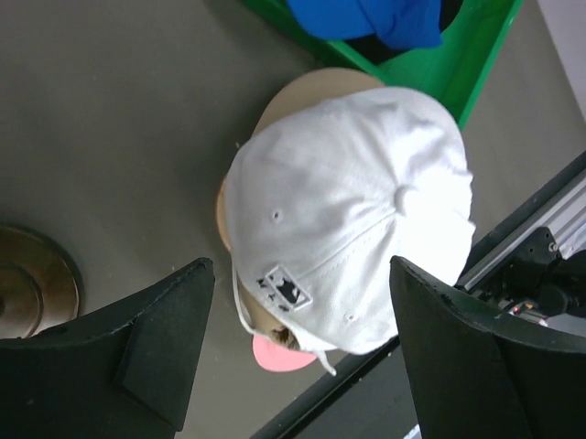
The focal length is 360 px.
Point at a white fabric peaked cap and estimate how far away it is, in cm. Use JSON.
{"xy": [357, 201], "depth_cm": 19.0}
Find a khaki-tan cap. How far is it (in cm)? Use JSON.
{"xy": [311, 91], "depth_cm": 35.0}
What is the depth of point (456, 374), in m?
0.084
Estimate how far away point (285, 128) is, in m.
0.223
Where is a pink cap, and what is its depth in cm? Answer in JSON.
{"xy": [275, 355], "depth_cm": 33.7}
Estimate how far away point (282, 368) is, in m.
0.353
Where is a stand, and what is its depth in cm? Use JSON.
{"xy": [27, 283], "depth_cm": 33.3}
